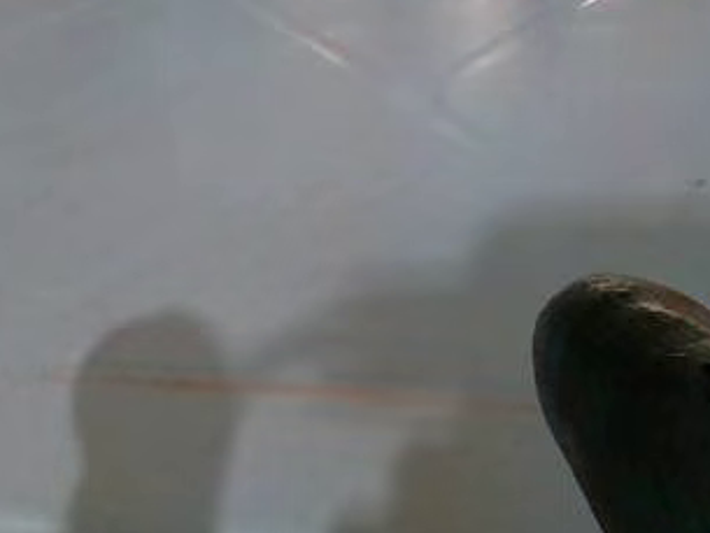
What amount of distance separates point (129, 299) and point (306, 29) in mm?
117

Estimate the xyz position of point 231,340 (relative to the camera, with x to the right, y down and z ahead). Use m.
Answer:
(-0.023, 0.013, 0.170)

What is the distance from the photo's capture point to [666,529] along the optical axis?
84mm

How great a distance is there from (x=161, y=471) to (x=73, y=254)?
5.8cm

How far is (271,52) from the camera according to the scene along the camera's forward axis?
10.01 inches

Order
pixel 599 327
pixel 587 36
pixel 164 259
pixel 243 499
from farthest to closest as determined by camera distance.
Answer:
pixel 587 36 > pixel 164 259 > pixel 243 499 > pixel 599 327

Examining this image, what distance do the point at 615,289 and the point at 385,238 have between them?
9.5 centimetres

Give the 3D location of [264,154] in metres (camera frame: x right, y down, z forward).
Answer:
(-0.021, -0.025, 0.215)

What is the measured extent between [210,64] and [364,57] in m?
0.040

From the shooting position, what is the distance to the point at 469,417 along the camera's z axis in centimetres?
15.8

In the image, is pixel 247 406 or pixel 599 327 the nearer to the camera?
pixel 599 327

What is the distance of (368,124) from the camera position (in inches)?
8.89

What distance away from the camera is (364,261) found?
0.187 m

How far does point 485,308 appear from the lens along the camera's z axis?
17.7cm

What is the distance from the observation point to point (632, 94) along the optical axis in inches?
9.27

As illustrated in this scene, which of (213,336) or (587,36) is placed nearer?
(213,336)

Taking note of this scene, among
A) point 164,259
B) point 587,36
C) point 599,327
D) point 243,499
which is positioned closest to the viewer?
point 599,327

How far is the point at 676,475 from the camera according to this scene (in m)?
0.082

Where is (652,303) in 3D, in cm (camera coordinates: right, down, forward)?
(2.7, 0.4, 9.4)

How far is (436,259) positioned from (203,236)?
4.7 cm

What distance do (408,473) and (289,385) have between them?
0.026 metres

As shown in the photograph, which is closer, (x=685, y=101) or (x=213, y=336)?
(x=213, y=336)

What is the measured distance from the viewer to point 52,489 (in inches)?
5.72
